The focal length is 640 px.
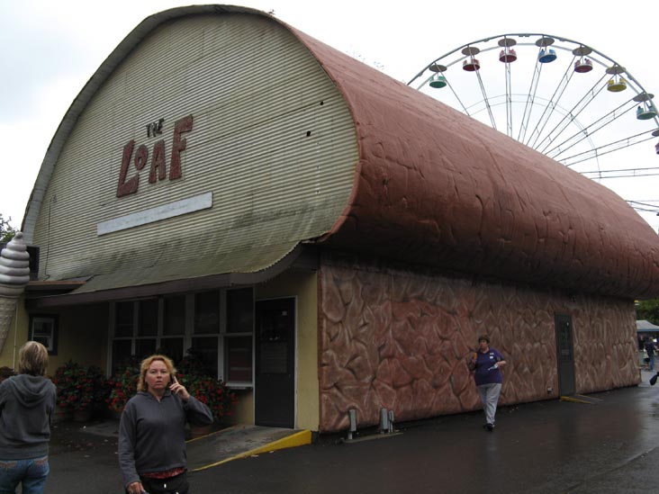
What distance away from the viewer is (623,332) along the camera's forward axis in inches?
834

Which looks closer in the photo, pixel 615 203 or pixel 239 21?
pixel 239 21

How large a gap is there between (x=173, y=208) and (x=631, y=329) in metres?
16.4

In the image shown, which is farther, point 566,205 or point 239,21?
point 566,205

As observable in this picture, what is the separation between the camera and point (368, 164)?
992 cm

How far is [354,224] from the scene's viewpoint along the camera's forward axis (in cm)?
987

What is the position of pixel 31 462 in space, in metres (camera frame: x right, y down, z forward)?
(-2.17, 1.57, 4.65)

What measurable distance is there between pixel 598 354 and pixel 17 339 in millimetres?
15714

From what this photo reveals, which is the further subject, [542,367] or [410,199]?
[542,367]

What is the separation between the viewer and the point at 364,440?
10133 mm

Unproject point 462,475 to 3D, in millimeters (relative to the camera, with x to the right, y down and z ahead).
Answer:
(1617, 2785, 7789)

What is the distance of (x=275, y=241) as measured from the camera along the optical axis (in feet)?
35.2

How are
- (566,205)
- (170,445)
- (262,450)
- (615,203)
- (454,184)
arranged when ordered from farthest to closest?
(615,203) → (566,205) → (454,184) → (262,450) → (170,445)

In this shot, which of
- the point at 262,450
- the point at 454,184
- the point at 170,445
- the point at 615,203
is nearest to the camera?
the point at 170,445

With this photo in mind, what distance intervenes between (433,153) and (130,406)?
832 cm

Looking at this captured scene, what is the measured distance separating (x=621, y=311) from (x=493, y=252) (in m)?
10.5

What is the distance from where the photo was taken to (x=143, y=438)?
4148 millimetres

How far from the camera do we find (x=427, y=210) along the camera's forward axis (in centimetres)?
1096

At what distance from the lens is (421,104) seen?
13.3m

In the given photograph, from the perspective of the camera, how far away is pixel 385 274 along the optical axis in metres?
11.4

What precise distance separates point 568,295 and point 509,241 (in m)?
5.54

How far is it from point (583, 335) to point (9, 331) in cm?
1488

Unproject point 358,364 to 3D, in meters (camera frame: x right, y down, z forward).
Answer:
(0.48, 1.94, 10.52)
